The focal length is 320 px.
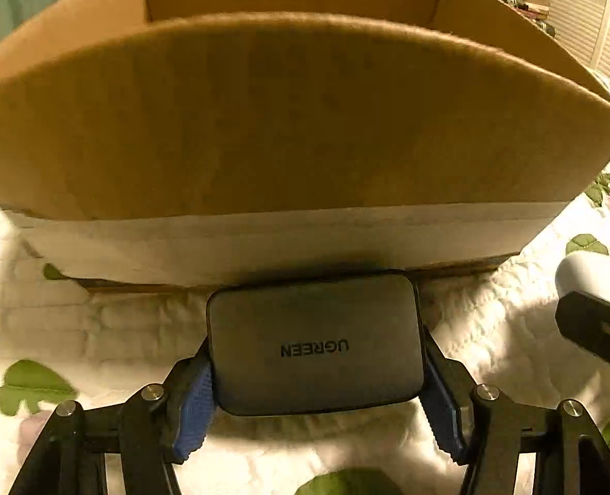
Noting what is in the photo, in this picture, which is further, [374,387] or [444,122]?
[374,387]

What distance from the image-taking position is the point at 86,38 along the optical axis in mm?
105

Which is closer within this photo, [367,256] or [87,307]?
[367,256]

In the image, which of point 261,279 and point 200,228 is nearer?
point 200,228

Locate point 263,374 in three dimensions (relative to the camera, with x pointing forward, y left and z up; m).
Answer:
(0.094, 0.013, -0.040)

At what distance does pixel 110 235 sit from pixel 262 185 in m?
0.052

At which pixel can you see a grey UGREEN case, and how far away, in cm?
[315, 342], 9.6 cm

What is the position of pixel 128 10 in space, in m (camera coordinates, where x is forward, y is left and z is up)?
(0.135, 0.114, 0.149)

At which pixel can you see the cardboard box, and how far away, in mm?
(279, 113), 57 mm

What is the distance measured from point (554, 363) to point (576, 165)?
0.095 meters

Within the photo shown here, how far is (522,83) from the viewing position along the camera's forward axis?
0.163ft

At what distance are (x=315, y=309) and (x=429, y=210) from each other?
0.046 m

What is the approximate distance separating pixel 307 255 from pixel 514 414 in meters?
0.079

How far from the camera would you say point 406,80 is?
51 millimetres

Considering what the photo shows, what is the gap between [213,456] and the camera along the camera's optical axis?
10.0cm

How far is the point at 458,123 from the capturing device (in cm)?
6.0

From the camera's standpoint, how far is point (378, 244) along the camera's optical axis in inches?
3.95

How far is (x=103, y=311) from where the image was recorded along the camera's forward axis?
5.04 inches

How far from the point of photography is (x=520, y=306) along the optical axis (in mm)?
126
